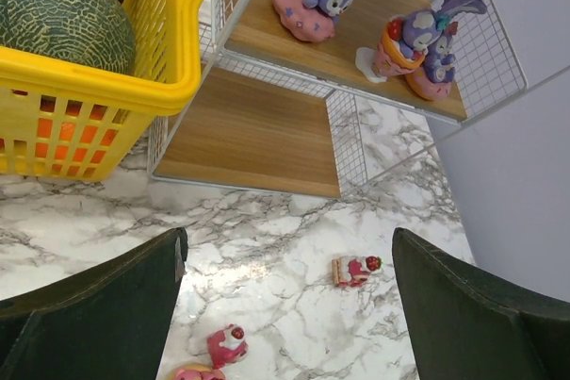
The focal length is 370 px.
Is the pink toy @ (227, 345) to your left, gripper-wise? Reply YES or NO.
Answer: YES
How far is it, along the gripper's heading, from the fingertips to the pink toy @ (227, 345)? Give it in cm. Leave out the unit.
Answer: 4.2
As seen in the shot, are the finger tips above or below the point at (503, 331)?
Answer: above
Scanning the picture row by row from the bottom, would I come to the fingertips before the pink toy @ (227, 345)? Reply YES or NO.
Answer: NO
